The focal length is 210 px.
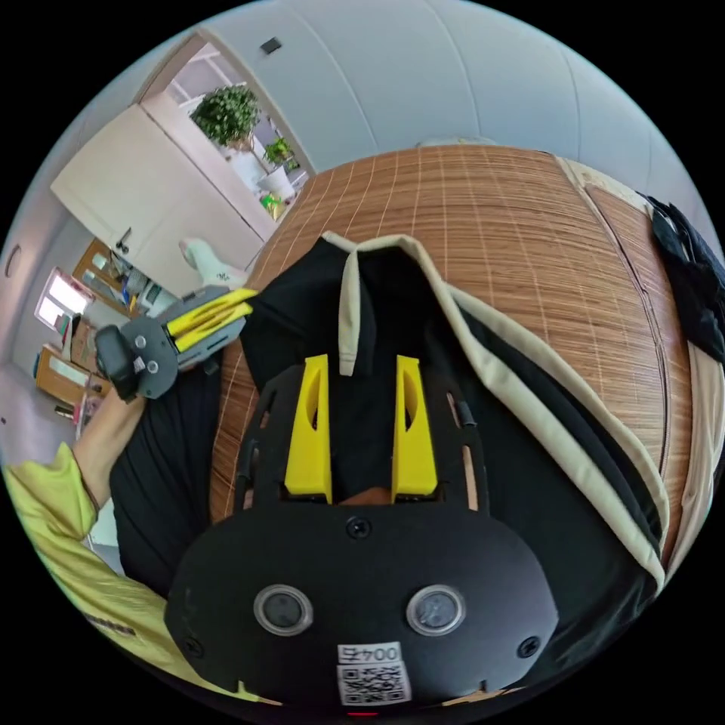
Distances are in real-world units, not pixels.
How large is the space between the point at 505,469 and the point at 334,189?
654 millimetres

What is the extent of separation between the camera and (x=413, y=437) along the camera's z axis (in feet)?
0.243

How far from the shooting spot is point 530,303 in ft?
0.632

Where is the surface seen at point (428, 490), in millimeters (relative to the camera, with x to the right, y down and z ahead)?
(20, 38, 60)

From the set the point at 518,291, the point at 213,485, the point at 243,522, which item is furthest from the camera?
the point at 213,485

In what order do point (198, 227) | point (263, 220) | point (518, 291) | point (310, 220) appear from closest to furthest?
point (518, 291) < point (310, 220) < point (198, 227) < point (263, 220)

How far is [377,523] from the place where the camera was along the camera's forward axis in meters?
0.046

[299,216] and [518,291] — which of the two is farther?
[299,216]

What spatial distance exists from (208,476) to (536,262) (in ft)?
1.904

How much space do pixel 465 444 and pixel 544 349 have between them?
0.174 m

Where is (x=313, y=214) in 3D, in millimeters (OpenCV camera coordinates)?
(-122, -364, 410)

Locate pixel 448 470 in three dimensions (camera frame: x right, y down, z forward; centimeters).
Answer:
(2.8, 3.4, 6.4)

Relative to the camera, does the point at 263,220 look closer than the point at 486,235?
No

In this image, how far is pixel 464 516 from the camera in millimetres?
46

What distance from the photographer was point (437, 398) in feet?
0.292

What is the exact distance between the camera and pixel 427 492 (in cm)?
6.0

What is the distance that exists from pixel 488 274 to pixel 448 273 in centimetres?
5.2

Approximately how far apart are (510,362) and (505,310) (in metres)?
0.065

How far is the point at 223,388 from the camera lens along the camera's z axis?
0.310 m

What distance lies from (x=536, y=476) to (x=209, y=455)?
447 mm

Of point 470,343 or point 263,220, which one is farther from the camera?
point 263,220

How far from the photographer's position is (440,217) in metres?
0.279

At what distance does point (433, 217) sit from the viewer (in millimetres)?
285
